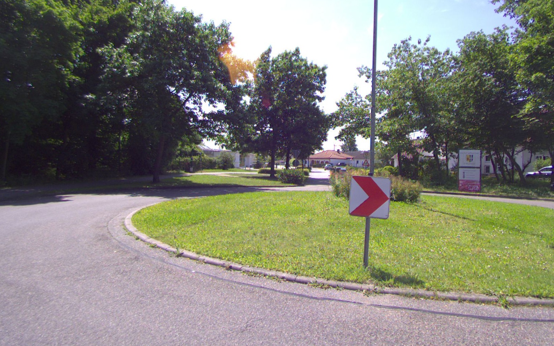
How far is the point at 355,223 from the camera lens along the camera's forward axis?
23.2 ft

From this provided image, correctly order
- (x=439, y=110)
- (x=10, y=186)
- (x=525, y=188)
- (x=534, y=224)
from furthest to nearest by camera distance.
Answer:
(x=439, y=110), (x=525, y=188), (x=10, y=186), (x=534, y=224)

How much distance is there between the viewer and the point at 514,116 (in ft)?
75.2

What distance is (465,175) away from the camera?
2198cm

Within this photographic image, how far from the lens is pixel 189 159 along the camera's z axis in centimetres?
4624

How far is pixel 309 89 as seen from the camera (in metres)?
34.9

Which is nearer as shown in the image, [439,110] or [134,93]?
[134,93]

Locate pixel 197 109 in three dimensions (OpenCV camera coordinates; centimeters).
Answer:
(-497, -386, 2209)

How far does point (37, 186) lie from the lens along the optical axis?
640 inches

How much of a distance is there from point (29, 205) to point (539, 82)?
74.0 ft

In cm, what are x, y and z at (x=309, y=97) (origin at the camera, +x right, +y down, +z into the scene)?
(358, -803, 3892)

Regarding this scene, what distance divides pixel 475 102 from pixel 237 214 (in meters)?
23.0

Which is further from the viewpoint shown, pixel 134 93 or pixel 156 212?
pixel 134 93

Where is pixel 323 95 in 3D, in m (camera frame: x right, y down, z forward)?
(4.53, -7.34, 34.57)

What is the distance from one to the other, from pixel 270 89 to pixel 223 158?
769 inches

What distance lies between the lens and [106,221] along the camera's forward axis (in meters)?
7.87

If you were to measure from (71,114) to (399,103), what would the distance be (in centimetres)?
2928

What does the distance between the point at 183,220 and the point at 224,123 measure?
57.3 ft

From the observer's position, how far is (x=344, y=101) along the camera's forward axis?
3307cm

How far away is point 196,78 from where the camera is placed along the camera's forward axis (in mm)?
16924

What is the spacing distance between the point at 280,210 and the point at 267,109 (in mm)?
25939

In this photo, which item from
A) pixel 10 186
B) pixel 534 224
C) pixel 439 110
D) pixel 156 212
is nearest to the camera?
pixel 534 224

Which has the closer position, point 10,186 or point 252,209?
point 252,209
